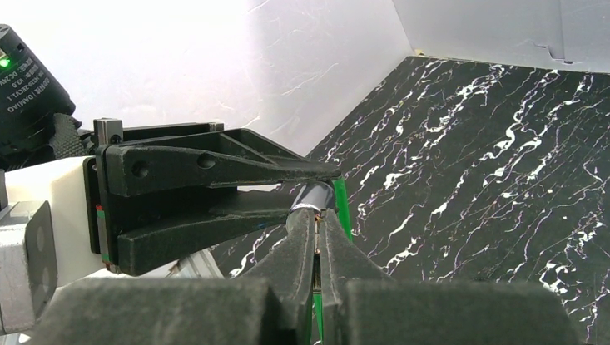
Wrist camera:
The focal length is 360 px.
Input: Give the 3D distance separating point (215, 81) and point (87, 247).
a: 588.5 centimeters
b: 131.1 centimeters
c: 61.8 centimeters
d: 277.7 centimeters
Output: c
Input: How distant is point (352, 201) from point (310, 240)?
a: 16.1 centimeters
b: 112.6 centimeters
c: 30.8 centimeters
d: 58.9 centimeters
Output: d
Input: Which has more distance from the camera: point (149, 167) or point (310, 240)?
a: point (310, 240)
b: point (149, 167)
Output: b
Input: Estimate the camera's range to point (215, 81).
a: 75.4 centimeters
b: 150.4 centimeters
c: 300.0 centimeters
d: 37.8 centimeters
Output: a
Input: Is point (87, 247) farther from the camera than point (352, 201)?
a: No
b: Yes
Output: a
